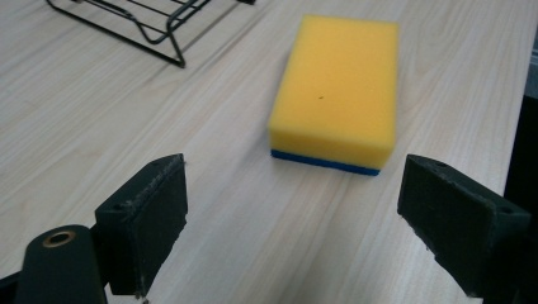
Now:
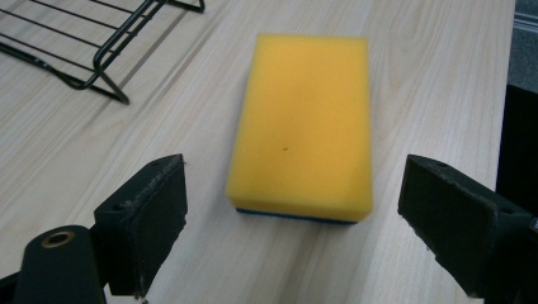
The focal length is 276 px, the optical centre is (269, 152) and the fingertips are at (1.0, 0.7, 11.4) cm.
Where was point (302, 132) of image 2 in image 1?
[336, 87]
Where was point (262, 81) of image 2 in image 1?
[304, 48]
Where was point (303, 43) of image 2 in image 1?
[343, 23]
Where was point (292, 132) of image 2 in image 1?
[328, 86]
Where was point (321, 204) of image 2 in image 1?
[349, 140]
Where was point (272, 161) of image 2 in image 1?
[309, 105]
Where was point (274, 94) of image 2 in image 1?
[314, 58]
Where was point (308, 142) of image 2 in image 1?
[341, 94]
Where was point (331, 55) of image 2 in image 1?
[366, 33]
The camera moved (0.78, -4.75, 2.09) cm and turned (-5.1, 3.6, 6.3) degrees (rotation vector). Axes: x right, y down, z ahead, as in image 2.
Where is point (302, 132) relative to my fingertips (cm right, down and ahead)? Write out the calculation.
Same point in image 1: (336, 87)
Lens distortion: small
Corrected for the turn = (336, 87) rotated by (5.1, -3.6, -6.3) degrees = (310, 55)
Shift in y = 55 - 132 = -77 px
Pixels from centre = 55 - 152 = -97 px
Depth = (focal length * move down - pixels from centre * move ahead) / shift = (276 * (-4.75) - (-97) * 2.09) / (-77) = (-1311 - (-202.73)) / (-77) = -1108.27 / (-77) = 14.4 cm
Right of the camera = (x - centre x) * depth / focal length = (302 - 269) * 14.4 / 276 = 1.7 cm
Down from the camera = (y - centre y) * depth / focal length = (132 - 152) * 14.4 / 276 = -1.0 cm
Offset = (right, down, depth) - fingertips = (1.7, -1.0, 14.4) - (1.0, 0.7, 11.4) = (0.7, -1.7, 3.0) cm
Between the fingers? no
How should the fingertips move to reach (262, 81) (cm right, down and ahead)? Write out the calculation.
Same point in image 1: (304, 48)
Lens distortion: small
Corrected for the turn = (304, 48) rotated by (5.1, -3.6, -6.3) degrees = (274, 17)
Shift in y = 17 - 81 = -64 px
Pixels from centre = 17 - 152 = -135 px
Depth = (focal length * move down - pixels from centre * move ahead) / shift = (276 * (-4.75) - (-135) * 2.09) / (-64) = (-1311 - (-282.15)) / (-64) = -1028.85 / (-64) = 16.1 cm
Right of the camera = (x - centre x) * depth / focal length = (262 - 269) * 16.1 / 276 = -0.4 cm
Down from the camera = (y - centre y) * depth / focal length = (81 - 152) * 16.1 / 276 = -4.1 cm
Offset = (right, down, depth) - fingertips = (-0.4, -4.1, 16.1) - (1.0, 0.7, 11.4) = (-1.4, -4.8, 4.7) cm
Between the fingers? no
